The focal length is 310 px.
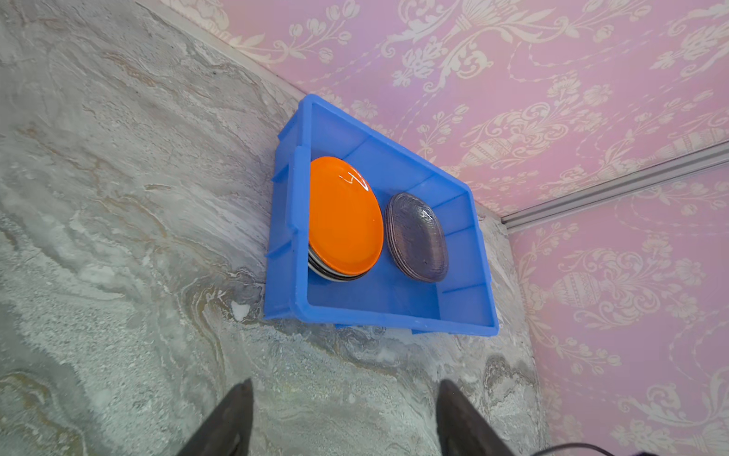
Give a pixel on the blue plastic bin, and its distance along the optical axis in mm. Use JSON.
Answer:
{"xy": [395, 304], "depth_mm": 488}

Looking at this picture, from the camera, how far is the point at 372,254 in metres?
0.430

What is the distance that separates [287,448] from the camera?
32.3cm

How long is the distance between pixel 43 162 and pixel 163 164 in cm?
9.3

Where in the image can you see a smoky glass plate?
(416,237)

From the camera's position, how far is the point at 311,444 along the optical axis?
1.122 ft

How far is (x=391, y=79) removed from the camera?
1.666ft

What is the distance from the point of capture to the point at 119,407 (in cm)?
24.1

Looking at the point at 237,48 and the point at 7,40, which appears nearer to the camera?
the point at 7,40

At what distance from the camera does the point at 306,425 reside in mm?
344

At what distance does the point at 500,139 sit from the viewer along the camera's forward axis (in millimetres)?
641

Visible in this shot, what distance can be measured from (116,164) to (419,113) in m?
0.468

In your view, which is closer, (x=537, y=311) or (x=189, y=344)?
(x=189, y=344)

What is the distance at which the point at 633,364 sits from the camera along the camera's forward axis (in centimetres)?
69.9

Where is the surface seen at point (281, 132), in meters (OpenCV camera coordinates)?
(-0.112, -0.119, 0.405)

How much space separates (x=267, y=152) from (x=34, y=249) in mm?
251

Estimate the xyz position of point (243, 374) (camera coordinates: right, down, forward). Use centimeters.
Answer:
(-12.4, 13.8, 31.3)

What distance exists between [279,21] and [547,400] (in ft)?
3.030

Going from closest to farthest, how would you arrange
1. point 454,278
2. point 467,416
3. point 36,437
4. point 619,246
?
point 467,416 → point 36,437 → point 454,278 → point 619,246

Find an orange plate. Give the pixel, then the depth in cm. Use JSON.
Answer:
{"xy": [344, 215], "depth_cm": 42.5}
